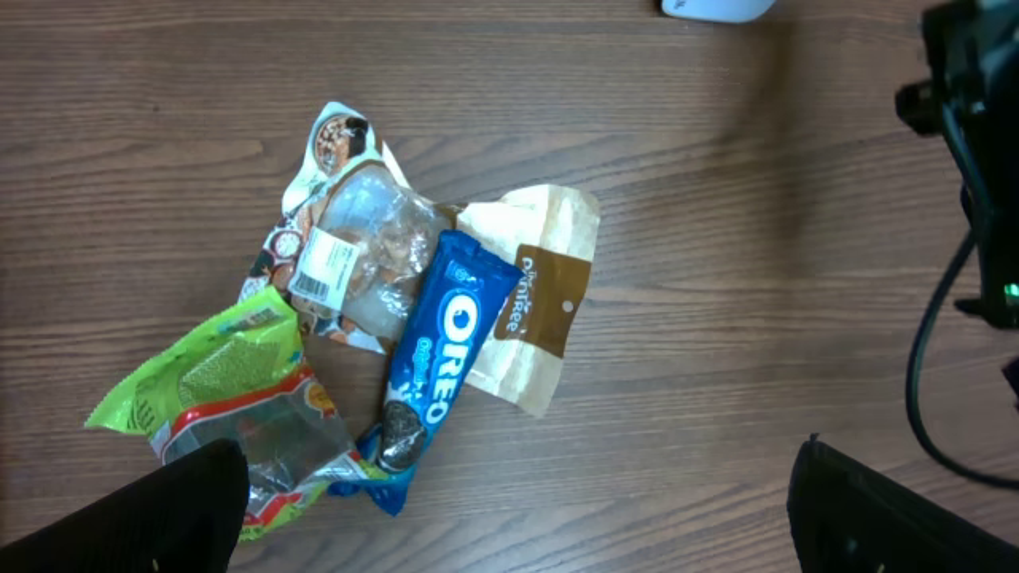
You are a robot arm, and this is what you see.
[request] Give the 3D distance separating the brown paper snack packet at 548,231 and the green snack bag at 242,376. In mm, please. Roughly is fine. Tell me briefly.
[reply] Close to 212 mm.
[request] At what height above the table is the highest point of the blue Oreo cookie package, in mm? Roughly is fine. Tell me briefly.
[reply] It reaches 69 mm.
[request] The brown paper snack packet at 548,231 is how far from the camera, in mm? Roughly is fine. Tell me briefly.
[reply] That's 342 mm.
